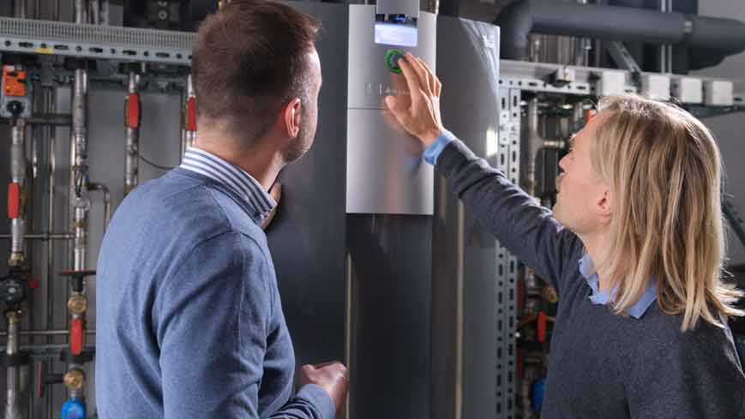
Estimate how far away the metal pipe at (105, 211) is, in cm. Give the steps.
Opposite edges: (87, 181), (106, 230)
Physical size ≈ 17.5 cm
Apparent size = √((106 - 87)² + (230 - 181)²) = 53 px
Focal length ≈ 720 px
Distance from the camera = focal length · physical size / apparent size = 720 · 17.5 / 53 = 237.7 cm
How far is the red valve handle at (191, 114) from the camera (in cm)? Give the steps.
Opposite edges: (191, 96), (191, 132)
Physical size ≈ 10.8 cm
Apparent size = 132 - 96 = 36 px
Distance from the camera = focal length · physical size / apparent size = 720 · 10.8 / 36 = 216.0 cm
